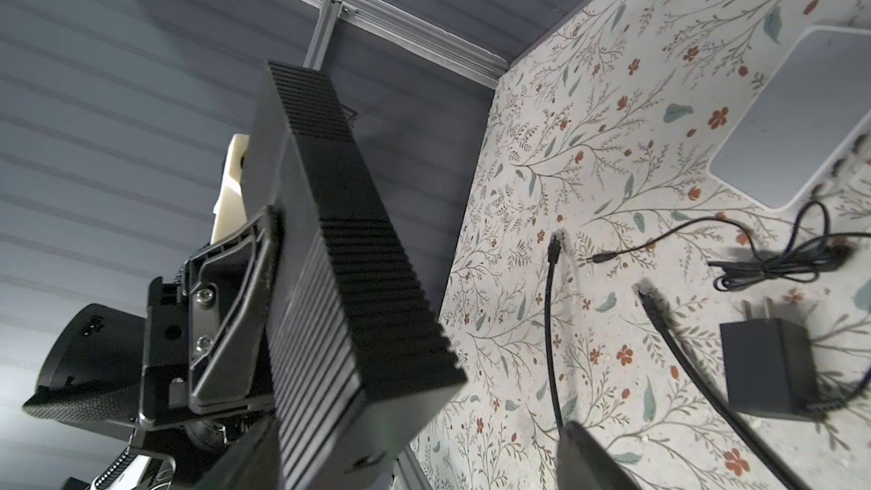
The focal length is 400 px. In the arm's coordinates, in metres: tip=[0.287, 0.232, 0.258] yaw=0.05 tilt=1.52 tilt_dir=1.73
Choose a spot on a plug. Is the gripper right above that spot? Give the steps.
Plug: pixel (768, 355)
Where the gripper would land: (413, 441)
Offset right in the image ~ 0.001 m
Offset up in the image ~ 0.094 m
Image right, in the arm's axes = (cos(yaw), sin(yaw)) = (cos(0.05), sin(0.05)) = (0.999, 0.050)
Image up, in the arm's axes = (-sin(yaw), cos(yaw)) = (-0.050, 0.999)
Move = offset right * image right + offset up * image up = 0.001 * (0.999, 0.050) + 0.094 * (-0.050, 0.999) = (-0.004, 0.094) m
Target = tip + move = (0.287, 0.232) + (-0.004, 0.094) = (0.283, 0.326) m
Distance to move = sqrt((-0.004)**2 + 0.094**2) = 0.094 m
Lined up (within 0.02 m)? 0.094 >= 0.02, so no
